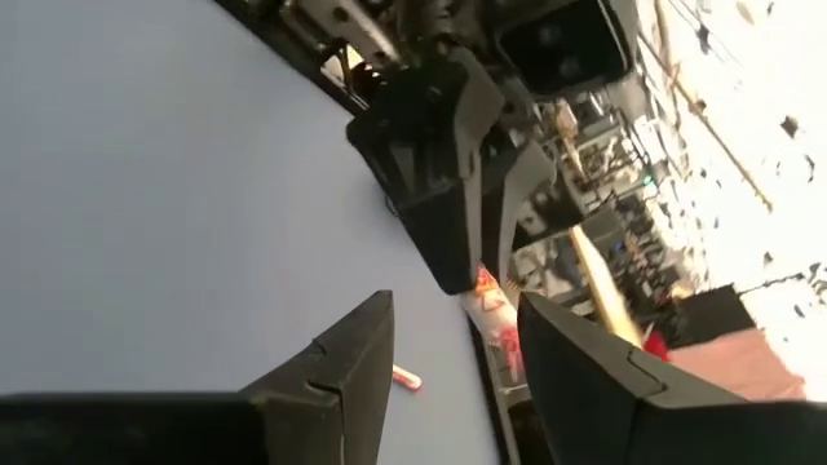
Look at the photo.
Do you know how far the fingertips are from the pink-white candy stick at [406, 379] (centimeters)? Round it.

Roughly 37 centimeters

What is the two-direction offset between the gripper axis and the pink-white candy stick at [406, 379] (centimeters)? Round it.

2 centimeters left / 25 centimeters down

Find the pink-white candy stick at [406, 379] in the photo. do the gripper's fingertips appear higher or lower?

Higher

